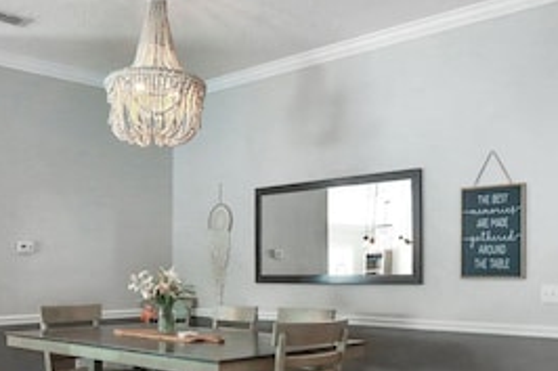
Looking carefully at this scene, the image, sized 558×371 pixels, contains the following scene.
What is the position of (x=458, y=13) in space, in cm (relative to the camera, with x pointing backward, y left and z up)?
(-425, -111, 104)

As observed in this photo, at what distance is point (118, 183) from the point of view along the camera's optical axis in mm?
5813

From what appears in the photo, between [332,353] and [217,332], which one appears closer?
[332,353]

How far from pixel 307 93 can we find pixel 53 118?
6.53 ft

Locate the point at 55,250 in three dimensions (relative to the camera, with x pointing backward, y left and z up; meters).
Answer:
(-5.36, 1.73, -0.53)

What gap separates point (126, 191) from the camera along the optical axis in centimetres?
586

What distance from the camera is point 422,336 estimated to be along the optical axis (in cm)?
424

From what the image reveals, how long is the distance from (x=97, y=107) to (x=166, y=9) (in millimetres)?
1818

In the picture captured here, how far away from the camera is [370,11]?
4320mm

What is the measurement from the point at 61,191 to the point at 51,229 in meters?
0.31

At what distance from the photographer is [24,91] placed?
17.6ft

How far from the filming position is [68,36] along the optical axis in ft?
16.1

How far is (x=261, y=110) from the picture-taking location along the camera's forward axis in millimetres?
5506

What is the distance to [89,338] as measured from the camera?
3621 mm

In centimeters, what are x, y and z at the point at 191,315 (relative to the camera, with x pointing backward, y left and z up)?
(-578, 74, -113)

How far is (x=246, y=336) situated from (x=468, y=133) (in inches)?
73.1

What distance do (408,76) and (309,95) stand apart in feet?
2.87

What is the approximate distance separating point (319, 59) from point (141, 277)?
6.80 feet

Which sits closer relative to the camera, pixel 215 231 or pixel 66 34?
pixel 66 34

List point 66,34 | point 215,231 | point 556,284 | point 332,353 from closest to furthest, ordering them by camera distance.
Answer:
1. point 332,353
2. point 556,284
3. point 66,34
4. point 215,231

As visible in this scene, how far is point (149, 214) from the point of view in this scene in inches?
236

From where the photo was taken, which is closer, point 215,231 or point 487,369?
point 487,369

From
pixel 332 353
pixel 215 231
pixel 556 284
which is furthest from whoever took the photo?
pixel 215 231
